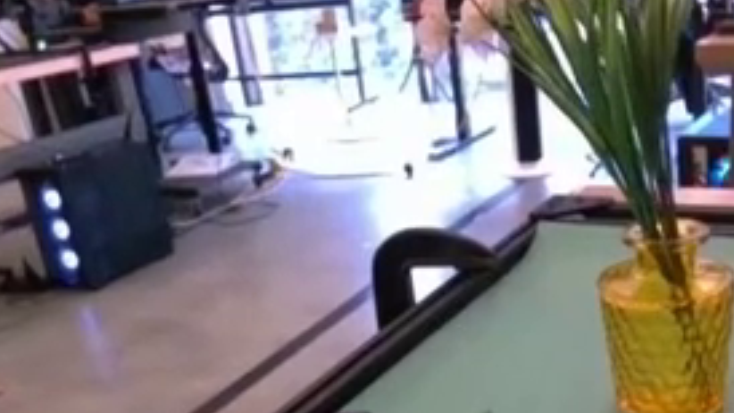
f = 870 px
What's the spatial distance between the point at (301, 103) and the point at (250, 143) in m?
Best guess: 0.50 m.
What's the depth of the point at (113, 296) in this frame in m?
About 3.37 m from the camera.
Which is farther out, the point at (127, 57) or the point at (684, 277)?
Looks like the point at (127, 57).
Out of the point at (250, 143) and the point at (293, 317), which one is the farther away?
That's the point at (250, 143).
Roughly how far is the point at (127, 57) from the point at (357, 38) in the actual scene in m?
Just about 1.94 m.
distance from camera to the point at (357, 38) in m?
It's about 5.41 m away.
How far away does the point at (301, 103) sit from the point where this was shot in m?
Somewhere near 5.49 m.
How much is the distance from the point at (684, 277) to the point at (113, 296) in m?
Around 3.15 m.
